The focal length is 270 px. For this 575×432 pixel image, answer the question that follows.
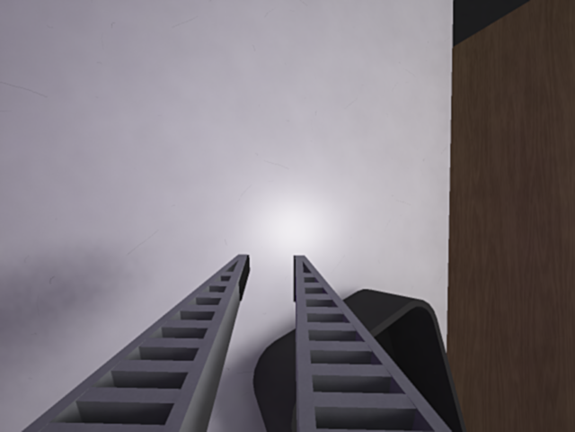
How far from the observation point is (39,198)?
183 millimetres

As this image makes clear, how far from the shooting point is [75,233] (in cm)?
19.1

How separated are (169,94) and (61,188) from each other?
4.27 inches

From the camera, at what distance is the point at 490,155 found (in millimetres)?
687

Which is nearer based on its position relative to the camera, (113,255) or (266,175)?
(113,255)

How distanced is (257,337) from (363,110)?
0.952 feet

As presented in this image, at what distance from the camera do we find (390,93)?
374mm

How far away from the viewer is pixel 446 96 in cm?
44.5

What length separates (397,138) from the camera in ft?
1.227

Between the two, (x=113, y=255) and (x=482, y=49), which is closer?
(x=113, y=255)

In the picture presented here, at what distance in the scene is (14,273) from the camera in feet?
0.571

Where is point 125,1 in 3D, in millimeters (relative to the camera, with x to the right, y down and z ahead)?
(-130, -172, 219)

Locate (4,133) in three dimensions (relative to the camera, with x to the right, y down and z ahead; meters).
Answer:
(-0.184, -0.053, 0.177)

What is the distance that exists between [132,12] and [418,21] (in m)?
0.407

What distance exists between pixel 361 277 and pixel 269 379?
15.3 centimetres

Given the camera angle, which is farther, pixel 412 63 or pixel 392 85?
pixel 412 63

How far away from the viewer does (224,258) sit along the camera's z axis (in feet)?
0.793
